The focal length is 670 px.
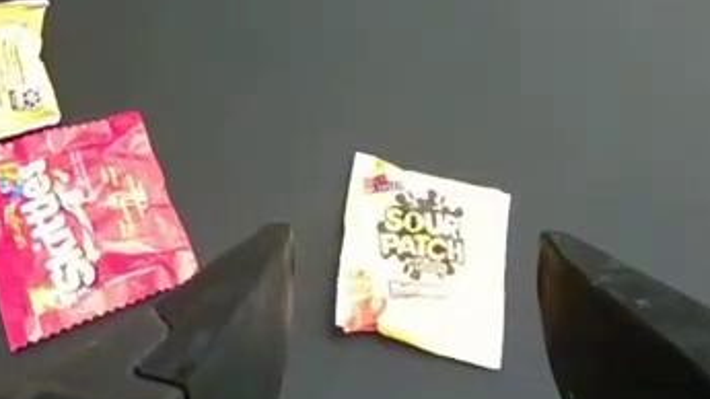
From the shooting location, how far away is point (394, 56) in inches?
13.34

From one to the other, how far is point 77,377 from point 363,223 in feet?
0.757

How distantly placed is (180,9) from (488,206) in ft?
0.585

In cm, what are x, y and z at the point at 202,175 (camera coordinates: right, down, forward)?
(-6.7, -1.1, 29.3)

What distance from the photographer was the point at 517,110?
13.43 inches

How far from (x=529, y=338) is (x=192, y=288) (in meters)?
0.236

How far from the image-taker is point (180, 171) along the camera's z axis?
292 mm

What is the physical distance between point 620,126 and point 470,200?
0.347 ft

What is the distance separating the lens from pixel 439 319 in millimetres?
281

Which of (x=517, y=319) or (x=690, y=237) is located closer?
(x=517, y=319)

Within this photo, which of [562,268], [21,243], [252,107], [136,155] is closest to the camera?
[562,268]

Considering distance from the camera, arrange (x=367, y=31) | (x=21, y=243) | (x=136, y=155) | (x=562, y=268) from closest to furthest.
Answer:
(x=562, y=268) < (x=21, y=243) < (x=136, y=155) < (x=367, y=31)

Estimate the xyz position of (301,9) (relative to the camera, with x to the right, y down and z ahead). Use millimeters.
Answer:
(-28, -99, 339)

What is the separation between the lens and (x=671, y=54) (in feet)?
1.243

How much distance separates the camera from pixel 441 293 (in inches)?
11.24

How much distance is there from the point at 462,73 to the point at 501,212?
0.080 metres

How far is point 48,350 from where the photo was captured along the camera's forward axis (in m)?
0.255

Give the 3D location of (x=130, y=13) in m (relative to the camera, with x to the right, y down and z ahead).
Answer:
(-0.109, -0.091, 0.319)

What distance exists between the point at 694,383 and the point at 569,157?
0.284 m

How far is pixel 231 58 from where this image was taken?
31.9 cm

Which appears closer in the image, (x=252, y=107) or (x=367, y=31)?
(x=252, y=107)

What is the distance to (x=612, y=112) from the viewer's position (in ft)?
1.158
